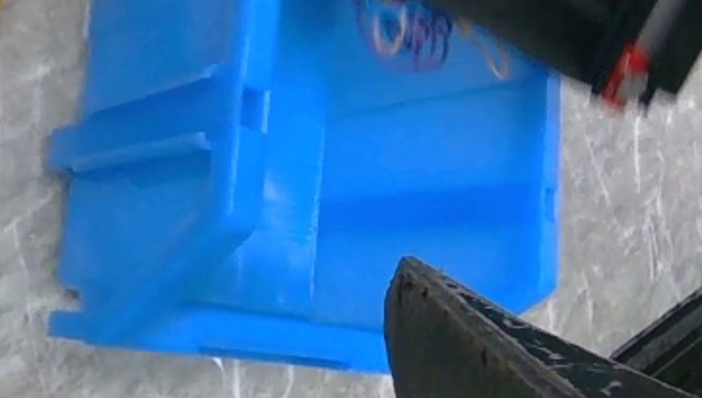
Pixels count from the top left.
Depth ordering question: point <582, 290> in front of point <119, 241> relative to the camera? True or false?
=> False
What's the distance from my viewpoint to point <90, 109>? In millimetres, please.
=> 308 mm
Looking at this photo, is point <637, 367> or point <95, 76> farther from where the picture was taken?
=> Point <637, 367>
